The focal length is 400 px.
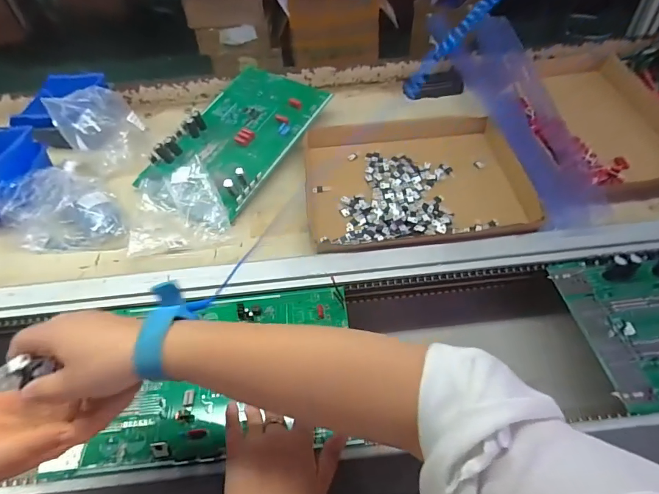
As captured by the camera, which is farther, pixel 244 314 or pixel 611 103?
pixel 611 103

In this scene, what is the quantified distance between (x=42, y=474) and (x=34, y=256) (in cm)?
32.7

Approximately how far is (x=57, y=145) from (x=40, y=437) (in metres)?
0.524

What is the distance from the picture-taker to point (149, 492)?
362 millimetres

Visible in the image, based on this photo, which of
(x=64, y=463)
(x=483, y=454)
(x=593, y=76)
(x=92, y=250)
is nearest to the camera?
(x=483, y=454)

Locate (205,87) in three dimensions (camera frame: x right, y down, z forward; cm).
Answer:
(-23.8, -30.7, 77.5)

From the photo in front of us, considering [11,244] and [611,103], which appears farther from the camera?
[611,103]

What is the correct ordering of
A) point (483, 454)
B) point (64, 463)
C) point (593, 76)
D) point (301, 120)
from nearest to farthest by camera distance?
point (483, 454), point (64, 463), point (301, 120), point (593, 76)

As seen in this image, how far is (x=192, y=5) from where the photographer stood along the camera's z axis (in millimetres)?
2460

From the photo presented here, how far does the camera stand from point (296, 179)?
0.627 metres

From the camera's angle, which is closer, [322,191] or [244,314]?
[244,314]

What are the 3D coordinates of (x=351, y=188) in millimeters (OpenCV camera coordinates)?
(33, -90, 615)

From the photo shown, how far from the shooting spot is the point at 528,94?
690mm

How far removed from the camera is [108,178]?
0.655 meters

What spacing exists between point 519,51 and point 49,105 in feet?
2.684

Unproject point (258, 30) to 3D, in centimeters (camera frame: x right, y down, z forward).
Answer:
(-45.8, -139.7, 260.3)

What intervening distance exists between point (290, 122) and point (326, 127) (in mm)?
64

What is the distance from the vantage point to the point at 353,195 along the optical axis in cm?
60.0

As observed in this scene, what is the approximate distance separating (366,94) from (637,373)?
0.608 metres

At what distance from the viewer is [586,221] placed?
0.521 metres

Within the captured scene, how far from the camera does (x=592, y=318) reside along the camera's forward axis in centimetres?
46.4

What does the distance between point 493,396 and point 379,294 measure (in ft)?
0.967

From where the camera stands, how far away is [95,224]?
56.6 centimetres
